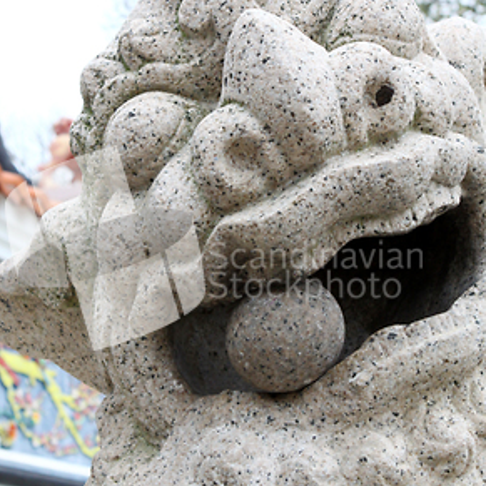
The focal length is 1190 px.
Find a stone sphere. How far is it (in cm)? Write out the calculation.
Pixel: (286, 338)
Edges: (231, 363), (339, 311)
Apparent size = sqrt((339 - 231)**2 + (363 - 311)**2) = 120 px
Real size ~ 11.0 cm
Depth = focal length * real size / apparent size = 1190 * 11.0 / 120 = 109.1 cm
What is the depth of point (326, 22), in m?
1.18
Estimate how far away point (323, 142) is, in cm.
106.4
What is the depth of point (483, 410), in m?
1.12
